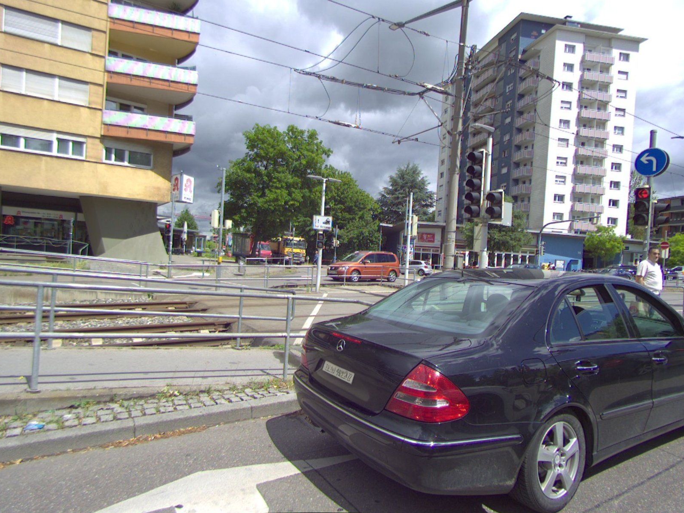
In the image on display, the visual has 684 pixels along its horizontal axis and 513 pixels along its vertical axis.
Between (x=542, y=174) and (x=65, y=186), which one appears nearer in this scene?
(x=65, y=186)

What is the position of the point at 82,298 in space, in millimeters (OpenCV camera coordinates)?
(-7360, 1132, 11522)

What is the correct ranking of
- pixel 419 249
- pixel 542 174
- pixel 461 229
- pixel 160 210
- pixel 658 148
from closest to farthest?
pixel 658 148 → pixel 160 210 → pixel 461 229 → pixel 419 249 → pixel 542 174

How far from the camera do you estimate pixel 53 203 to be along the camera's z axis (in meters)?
24.5

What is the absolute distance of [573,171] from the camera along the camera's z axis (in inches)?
2656

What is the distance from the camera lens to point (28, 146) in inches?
824

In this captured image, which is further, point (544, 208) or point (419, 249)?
point (544, 208)

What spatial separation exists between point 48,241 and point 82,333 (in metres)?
21.7

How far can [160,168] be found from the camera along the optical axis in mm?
23889

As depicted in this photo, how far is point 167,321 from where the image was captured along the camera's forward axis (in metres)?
8.22

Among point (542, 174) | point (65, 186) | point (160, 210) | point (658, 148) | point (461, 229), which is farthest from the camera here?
point (542, 174)

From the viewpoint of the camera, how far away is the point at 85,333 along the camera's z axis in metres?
7.44

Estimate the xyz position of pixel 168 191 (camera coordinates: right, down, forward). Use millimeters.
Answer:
(-10201, -3645, 24184)

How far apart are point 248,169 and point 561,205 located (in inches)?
2165

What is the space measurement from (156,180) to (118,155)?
258 inches

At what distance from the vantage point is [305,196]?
105 ft

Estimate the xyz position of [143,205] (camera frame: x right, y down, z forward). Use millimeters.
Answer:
(-11933, -2929, 24670)

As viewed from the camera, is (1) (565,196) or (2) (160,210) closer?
(2) (160,210)

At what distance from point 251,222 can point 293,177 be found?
6646 millimetres

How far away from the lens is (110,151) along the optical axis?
22702mm

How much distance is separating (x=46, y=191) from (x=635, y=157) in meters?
27.9

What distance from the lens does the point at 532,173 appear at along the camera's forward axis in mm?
68937

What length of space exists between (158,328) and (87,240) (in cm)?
2190
